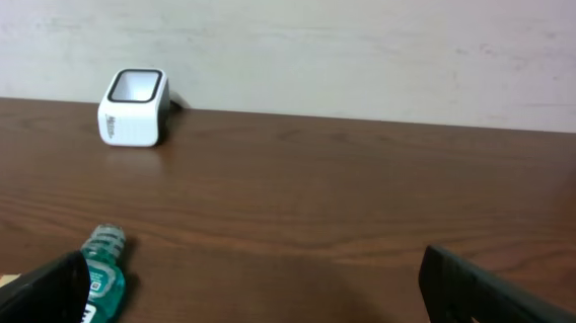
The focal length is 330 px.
my fingertips and the Listerine bottle, less than 9 centimetres apart?
No.
